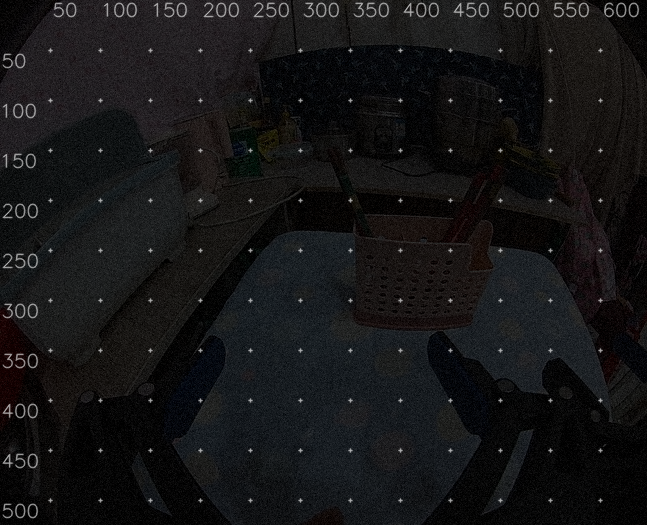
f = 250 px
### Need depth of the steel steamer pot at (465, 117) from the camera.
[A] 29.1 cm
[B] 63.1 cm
[B] 63.1 cm

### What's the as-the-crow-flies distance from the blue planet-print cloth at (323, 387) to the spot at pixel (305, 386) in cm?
2.3 cm

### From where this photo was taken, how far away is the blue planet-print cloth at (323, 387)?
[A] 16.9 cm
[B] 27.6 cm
[B] 27.6 cm

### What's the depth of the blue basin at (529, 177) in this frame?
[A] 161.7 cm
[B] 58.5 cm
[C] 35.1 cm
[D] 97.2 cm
[B] 58.5 cm

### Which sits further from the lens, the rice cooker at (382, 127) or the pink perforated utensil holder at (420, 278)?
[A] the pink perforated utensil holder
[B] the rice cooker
[B] the rice cooker

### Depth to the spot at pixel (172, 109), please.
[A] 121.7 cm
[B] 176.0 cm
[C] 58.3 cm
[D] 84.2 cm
[C] 58.3 cm

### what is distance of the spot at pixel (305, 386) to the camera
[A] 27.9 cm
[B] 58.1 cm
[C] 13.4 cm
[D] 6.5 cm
[A] 27.9 cm

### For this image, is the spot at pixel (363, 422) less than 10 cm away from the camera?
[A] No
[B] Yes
[A] No

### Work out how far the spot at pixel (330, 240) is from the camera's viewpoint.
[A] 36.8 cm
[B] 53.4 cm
[B] 53.4 cm

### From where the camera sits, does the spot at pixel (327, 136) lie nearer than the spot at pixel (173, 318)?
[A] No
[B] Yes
[A] No

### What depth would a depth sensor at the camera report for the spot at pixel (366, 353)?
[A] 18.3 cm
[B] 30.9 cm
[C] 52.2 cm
[B] 30.9 cm

